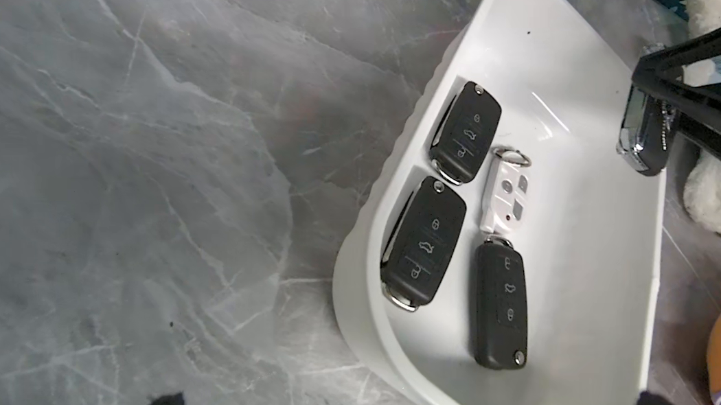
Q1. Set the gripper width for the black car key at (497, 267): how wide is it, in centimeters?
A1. Something like 3.3 cm.

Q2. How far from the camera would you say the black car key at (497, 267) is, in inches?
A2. Around 10.4 in.

